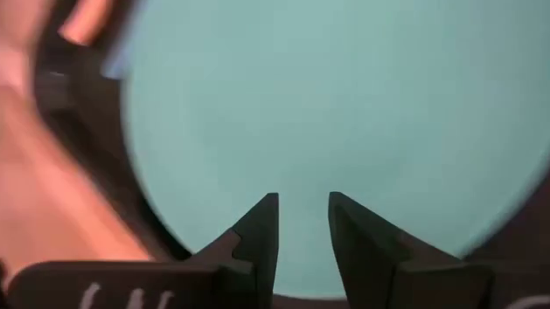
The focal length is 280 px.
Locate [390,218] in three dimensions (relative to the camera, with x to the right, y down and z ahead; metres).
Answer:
(0.054, 0.030, 0.132)

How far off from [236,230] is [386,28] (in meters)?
0.13

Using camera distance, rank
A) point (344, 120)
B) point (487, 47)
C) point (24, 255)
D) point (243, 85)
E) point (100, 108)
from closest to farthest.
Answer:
point (487, 47), point (344, 120), point (243, 85), point (100, 108), point (24, 255)

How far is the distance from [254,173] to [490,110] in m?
0.12

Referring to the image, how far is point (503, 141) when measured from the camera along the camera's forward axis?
0.367 feet

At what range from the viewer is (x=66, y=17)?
252 mm

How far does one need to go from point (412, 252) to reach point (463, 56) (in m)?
0.11

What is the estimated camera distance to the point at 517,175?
10.7 centimetres

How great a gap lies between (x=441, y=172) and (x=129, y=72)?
0.23m

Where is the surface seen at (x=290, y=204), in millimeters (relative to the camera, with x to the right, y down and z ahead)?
(9, 29, 164)

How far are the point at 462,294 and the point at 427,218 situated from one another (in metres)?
0.09

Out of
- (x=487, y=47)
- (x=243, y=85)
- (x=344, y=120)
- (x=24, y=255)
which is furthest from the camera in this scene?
(x=24, y=255)

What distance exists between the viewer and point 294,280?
0.14m

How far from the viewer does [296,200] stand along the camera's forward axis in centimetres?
16.3

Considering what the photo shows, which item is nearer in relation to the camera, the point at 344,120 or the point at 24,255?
the point at 344,120

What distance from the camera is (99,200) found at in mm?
246

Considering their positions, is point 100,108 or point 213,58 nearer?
point 213,58

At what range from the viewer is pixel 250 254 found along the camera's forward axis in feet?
0.20

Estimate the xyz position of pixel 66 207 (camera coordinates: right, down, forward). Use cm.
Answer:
(-19.7, 5.0, 26.6)

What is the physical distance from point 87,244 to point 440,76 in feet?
0.98

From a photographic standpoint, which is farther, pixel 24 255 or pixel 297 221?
pixel 24 255

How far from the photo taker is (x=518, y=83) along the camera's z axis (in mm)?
110

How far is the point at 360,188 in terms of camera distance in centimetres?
14.6
